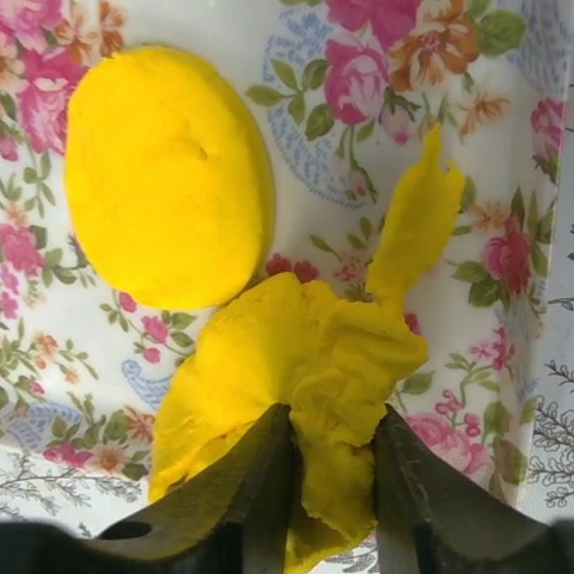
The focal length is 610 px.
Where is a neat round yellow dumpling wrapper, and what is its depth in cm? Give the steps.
Pixel: (166, 175)
Endpoints: (170, 48), (170, 310)
Apparent size = 310 - 48 = 262 px
Actual size ~ 6.6 cm
Distance from the camera = focal length * actual size / apparent size = 610 * 6.6 / 262 = 15.4 cm
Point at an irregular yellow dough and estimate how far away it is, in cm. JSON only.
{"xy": [310, 343], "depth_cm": 14.2}
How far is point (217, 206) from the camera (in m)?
0.147
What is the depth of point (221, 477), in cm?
9.8
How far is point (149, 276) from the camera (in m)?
0.164
